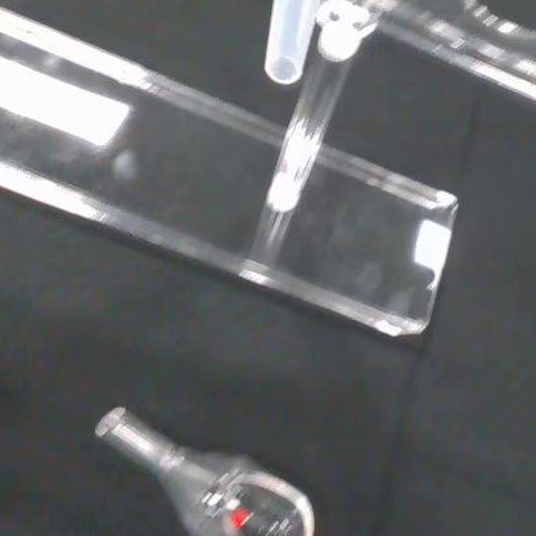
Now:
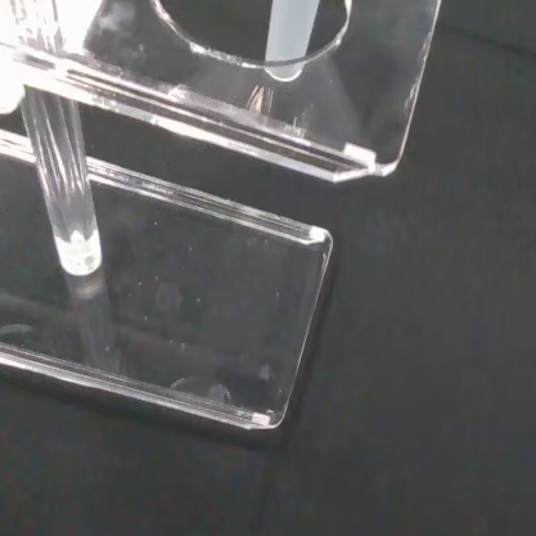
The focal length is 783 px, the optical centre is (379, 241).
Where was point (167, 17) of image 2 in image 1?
[460, 2]
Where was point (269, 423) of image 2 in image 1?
[415, 328]
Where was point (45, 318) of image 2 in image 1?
[256, 238]
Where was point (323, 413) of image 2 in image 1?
[453, 326]
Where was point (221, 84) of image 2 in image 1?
[495, 41]
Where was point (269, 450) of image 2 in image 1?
[416, 347]
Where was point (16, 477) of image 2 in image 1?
[243, 344]
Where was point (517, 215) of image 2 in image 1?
out of view
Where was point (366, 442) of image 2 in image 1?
[485, 350]
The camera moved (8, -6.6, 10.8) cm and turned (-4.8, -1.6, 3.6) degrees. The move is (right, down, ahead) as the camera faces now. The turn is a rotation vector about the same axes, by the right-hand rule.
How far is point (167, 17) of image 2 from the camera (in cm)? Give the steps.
Match in image 1: (460, 2)
Lens distortion: small
With the camera's turn undone = (460, 2) rotated by (4.8, 1.6, -3.6) degrees = (467, -78)
Parallax in x = 467 - 167 = 300 px
Pixels from centre = 467 - 379 = 88 px
Depth = (focal length * move right - pixels from centre * move ahead) / parallax = (783 * 8 - 88 * 10.8) / 300 = (6264 - 950.4) / 300 = 5313.6 / 300 = 17.7 cm
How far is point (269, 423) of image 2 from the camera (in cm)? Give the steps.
Match in image 1: (415, 328)
Lens distortion: small
With the camera's turn undone = (415, 328) rotated by (4.8, 1.6, -3.6) degrees = (440, 259)
Parallax in x = 440 - 269 = 171 px
Pixels from centre = 440 - 379 = 61 px
Depth = (focal length * move right - pixels from centre * move ahead) / parallax = (783 * 8 - 61 * 10.8) / 171 = (6264 - 658.8) / 171 = 5605.2 / 171 = 32.8 cm
